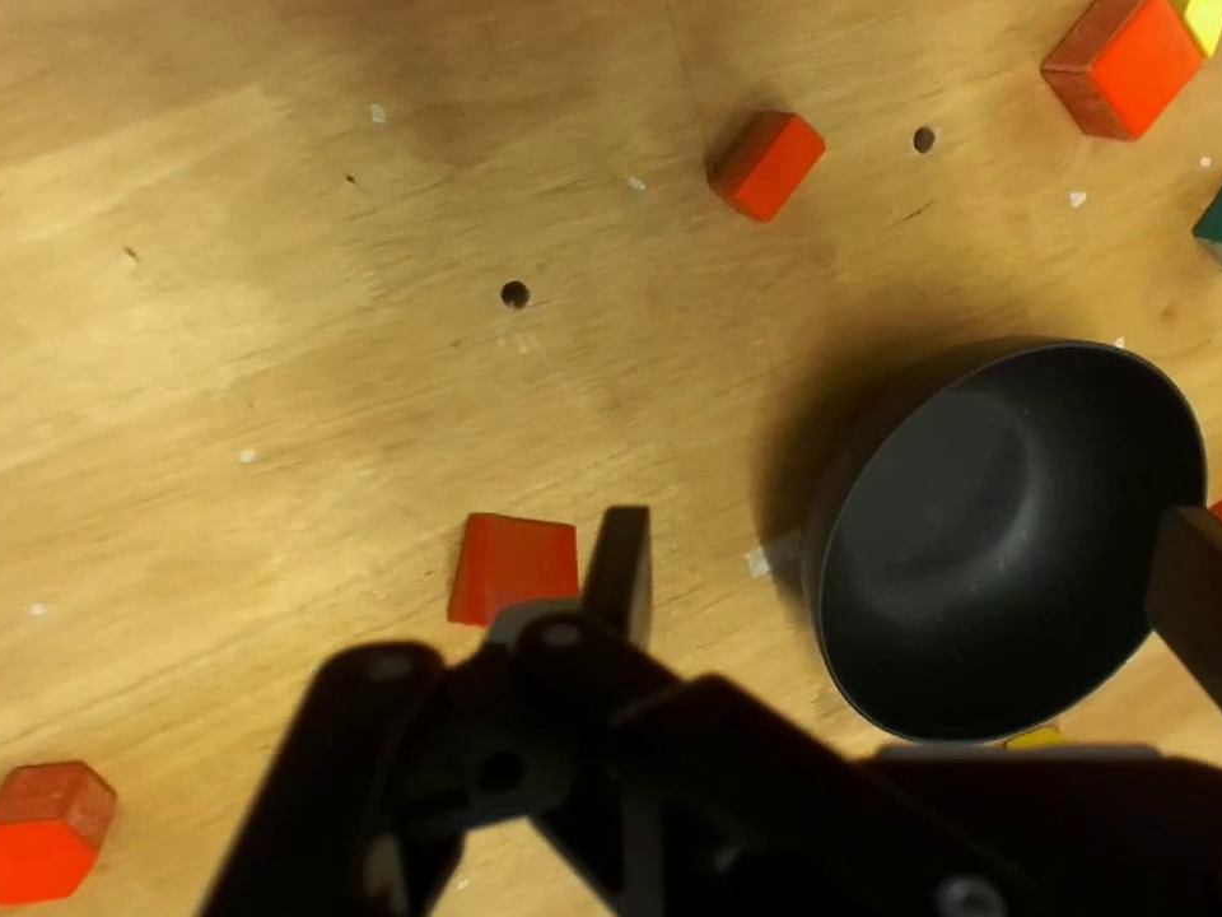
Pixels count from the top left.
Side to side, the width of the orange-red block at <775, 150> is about 1.4 in.
